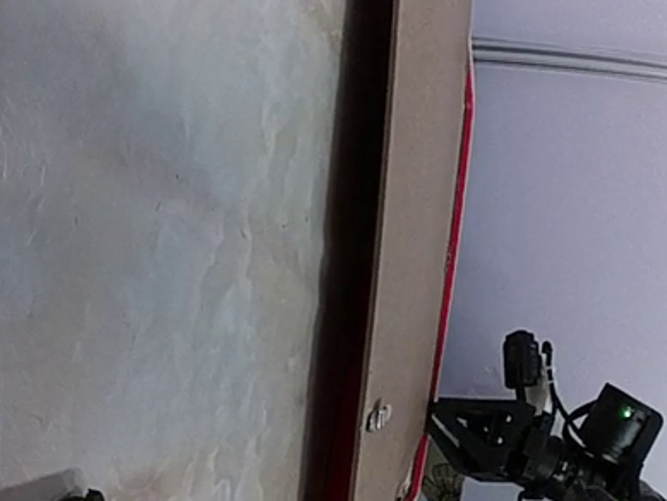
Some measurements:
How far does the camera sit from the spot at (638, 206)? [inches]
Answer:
It's roughly 30.8 in from the lens.
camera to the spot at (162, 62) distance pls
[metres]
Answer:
I'd estimate 0.105 m.
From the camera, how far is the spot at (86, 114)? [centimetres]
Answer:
About 8.7 cm.
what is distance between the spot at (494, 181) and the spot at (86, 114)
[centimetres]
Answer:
80.5 cm or so.
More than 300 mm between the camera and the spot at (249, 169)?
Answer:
nope
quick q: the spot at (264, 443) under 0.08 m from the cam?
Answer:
nope
